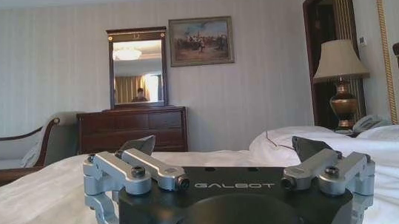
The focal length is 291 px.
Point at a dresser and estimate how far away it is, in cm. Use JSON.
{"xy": [133, 128], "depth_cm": 293.8}
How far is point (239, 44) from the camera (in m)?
3.489
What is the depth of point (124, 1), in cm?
351.6
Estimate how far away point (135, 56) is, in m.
3.431
